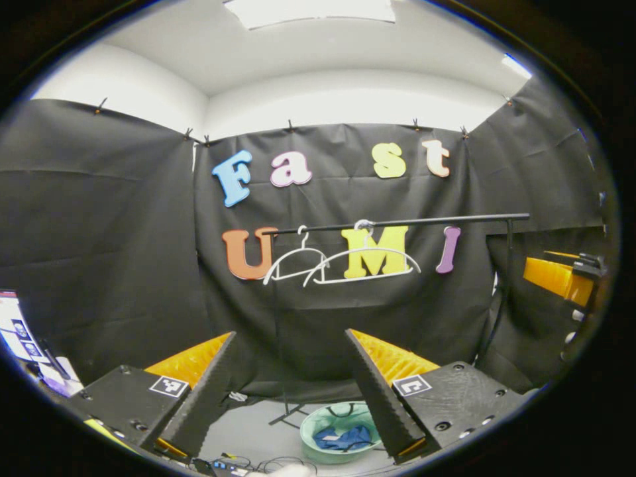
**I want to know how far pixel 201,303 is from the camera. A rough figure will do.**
96 centimeters.

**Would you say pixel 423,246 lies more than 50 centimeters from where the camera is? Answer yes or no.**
Yes.

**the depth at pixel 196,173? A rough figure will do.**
103 centimeters.

